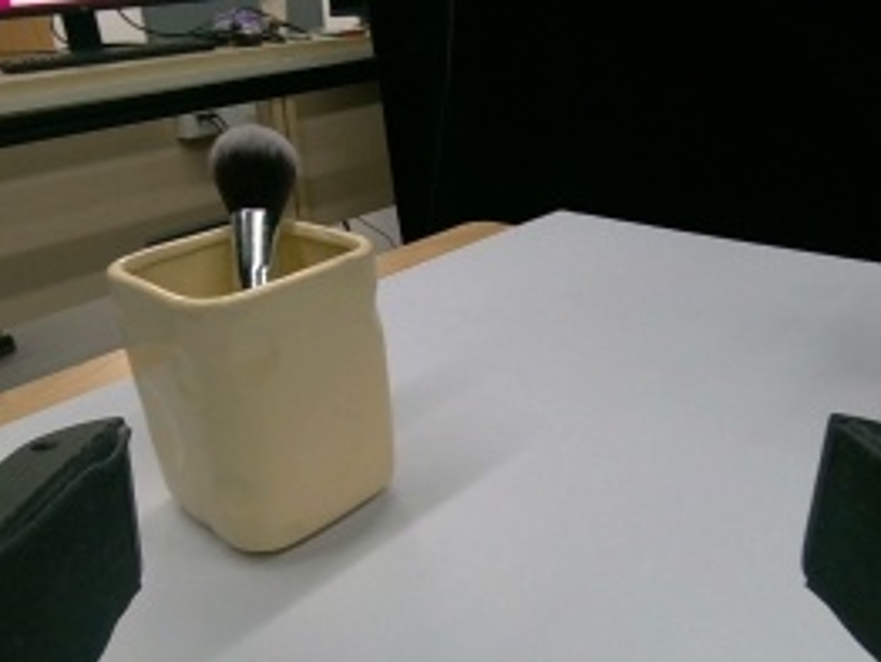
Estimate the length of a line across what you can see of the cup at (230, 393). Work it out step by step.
Actual size ≈ 9.7 cm
Opposite edges: (147, 416), (384, 353)
Apparent size = √((384 − 147)² + (416 − 353)²) = 245 px
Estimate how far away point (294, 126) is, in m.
1.639
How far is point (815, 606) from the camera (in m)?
0.243
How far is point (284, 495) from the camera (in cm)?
27.6
